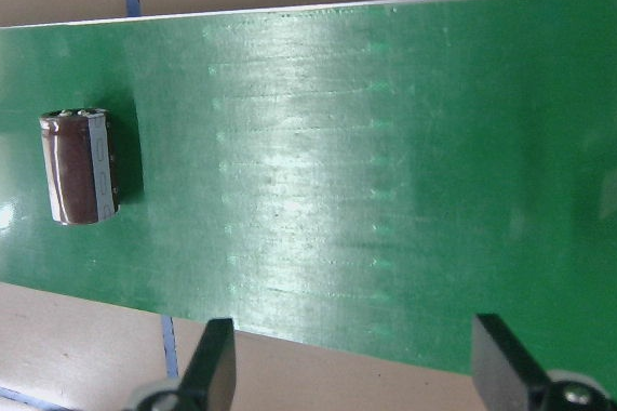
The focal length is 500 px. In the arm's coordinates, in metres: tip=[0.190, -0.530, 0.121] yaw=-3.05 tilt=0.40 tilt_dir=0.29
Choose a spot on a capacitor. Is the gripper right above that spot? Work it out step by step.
Capacitor: pixel (77, 140)
Going straight down, the gripper lands at: (392, 269)
Error right in the picture: about -0.147 m
Error up in the picture: about 0.054 m
Picture right, in the arm's axes = (cos(yaw), sin(yaw)) = (cos(-3.05), sin(-3.05)) = (-0.996, -0.091)
Picture up, in the arm's axes = (-sin(yaw), cos(yaw)) = (0.091, -0.996)
Move = error right * picture right + error up * picture up = -0.147 * (-0.996, -0.091) + 0.054 * (0.091, -0.996) = (0.151, -0.040) m
Goal = tip + move = (0.190, -0.530) + (0.151, -0.040) = (0.341, -0.570) m
Length of the move = sqrt(0.151^2 + (-0.040)^2) = 0.156 m
Lined up (within 0.02 m)? 0.156 >= 0.02, so no
